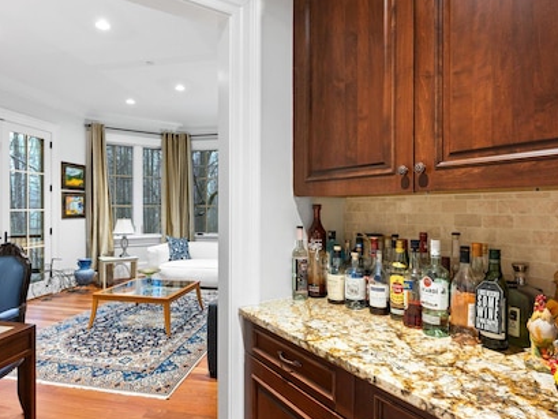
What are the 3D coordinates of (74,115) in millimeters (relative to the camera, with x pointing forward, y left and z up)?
(5426, 3270, 1500)

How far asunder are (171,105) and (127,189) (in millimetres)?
1836

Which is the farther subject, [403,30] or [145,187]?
[145,187]

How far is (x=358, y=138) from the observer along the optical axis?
1.36 m

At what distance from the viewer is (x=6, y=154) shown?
427 centimetres

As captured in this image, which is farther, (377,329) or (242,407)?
(242,407)

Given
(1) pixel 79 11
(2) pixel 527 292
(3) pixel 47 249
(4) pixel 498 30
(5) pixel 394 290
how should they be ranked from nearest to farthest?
(4) pixel 498 30 < (2) pixel 527 292 < (5) pixel 394 290 < (1) pixel 79 11 < (3) pixel 47 249

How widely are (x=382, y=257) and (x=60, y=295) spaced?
199 inches

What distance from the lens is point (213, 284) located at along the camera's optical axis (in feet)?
16.3

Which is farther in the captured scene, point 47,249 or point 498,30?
point 47,249

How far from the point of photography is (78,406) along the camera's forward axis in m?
2.29

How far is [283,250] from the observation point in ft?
5.35

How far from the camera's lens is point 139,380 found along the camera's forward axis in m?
2.62

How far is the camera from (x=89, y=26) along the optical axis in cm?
287

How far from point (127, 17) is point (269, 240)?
2349 millimetres

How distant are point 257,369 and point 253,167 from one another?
0.83 meters

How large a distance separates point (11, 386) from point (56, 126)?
3.89m

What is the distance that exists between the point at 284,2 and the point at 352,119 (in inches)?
27.7

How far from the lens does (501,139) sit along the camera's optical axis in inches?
37.8

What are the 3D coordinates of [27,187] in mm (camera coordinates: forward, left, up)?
(4633, 3438, 299)

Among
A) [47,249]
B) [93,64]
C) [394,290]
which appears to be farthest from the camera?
[47,249]

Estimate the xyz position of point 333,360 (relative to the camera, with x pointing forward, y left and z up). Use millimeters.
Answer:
(1030, -152, -432)

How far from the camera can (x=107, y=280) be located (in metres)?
5.48
